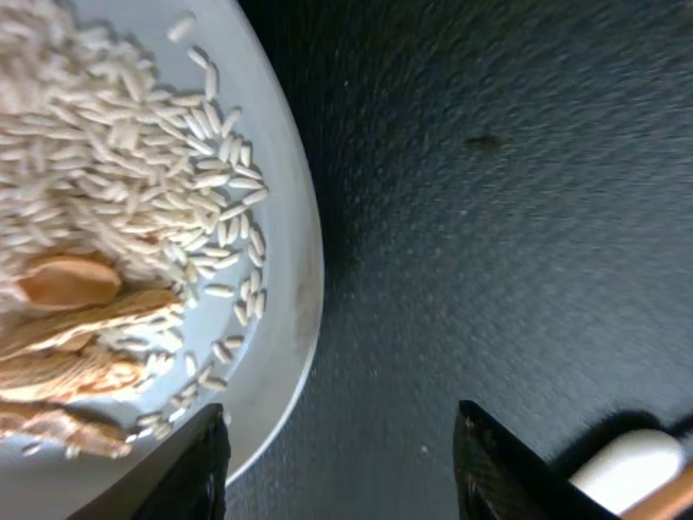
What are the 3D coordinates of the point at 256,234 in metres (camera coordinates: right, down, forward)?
(-0.021, -0.006, 0.107)

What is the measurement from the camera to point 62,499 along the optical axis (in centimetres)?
14.3

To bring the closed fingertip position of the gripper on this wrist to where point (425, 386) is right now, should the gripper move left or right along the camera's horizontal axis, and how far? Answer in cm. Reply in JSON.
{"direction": "right", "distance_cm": 2.4}

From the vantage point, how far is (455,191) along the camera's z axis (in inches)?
4.21

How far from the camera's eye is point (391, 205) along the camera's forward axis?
109 mm

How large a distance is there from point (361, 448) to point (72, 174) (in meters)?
0.111

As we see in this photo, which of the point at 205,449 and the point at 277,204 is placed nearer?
the point at 205,449

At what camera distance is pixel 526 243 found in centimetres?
11.3

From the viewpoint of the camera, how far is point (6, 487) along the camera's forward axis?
144mm

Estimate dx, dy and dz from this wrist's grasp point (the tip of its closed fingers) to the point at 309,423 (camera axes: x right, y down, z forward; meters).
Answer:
(-0.010, 0.016, 0.047)

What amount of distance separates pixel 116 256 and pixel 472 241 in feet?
0.270

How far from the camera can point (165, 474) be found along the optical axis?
65 millimetres

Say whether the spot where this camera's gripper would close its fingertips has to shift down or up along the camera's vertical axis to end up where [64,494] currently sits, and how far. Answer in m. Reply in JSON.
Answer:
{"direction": "down", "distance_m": 0.039}

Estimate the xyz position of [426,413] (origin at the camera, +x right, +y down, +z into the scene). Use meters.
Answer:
(0.024, 0.046, 0.140)

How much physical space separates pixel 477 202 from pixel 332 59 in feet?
0.147

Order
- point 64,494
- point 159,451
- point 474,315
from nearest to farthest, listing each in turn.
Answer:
point 159,451 < point 474,315 < point 64,494

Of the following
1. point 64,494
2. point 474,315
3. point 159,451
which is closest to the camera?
point 159,451

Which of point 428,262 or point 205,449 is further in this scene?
point 428,262

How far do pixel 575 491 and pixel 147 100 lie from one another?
99 millimetres

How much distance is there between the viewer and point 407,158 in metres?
0.103

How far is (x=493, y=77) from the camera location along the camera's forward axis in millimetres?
96

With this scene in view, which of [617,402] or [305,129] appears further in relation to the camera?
[617,402]

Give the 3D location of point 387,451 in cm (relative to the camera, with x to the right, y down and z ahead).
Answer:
(1.3, 6.0, 14.8)

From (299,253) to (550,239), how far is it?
60 millimetres

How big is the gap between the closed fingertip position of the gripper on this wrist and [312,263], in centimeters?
3.7

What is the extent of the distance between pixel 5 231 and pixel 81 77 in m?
0.035

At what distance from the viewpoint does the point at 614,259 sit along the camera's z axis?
115 millimetres
